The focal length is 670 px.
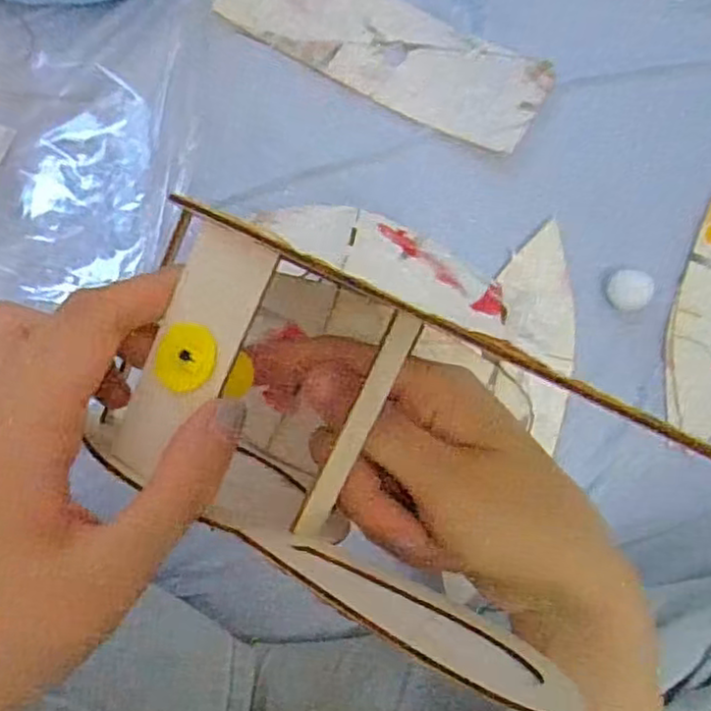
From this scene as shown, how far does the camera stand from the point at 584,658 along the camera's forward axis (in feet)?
0.782

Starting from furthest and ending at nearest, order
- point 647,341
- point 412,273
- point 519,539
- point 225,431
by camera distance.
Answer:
point 647,341
point 412,273
point 519,539
point 225,431

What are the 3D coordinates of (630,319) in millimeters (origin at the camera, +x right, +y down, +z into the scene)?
(195, -22, 495)

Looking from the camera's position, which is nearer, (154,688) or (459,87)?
(154,688)

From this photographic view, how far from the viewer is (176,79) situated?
53.5cm

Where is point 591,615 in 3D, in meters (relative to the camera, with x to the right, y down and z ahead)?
(0.084, 0.093, 0.232)

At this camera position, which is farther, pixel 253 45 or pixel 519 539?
pixel 253 45

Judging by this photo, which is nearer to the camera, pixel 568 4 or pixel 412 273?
pixel 412 273

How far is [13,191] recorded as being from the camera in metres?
0.503

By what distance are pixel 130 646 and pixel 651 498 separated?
1.178 ft

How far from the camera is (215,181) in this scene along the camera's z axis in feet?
1.675

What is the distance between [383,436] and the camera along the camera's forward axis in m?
0.242

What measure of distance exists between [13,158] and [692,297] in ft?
1.657

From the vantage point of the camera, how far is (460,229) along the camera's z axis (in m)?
0.505

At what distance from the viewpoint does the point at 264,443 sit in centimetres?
30.3

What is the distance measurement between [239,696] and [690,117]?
1.694ft

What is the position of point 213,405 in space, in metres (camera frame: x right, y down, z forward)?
(-0.043, 0.016, 0.202)

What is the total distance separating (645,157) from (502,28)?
0.490 feet

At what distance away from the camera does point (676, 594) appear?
1.368 feet

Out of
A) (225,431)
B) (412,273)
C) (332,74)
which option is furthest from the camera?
(332,74)

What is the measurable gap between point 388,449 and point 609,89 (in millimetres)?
408

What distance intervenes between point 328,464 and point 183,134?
0.375m

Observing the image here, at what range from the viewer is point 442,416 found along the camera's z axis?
0.795ft
